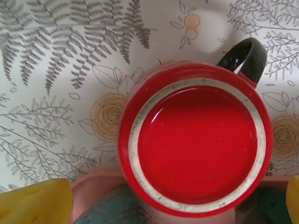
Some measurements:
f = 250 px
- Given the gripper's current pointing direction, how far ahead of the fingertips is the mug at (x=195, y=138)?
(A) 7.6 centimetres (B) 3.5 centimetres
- (B)
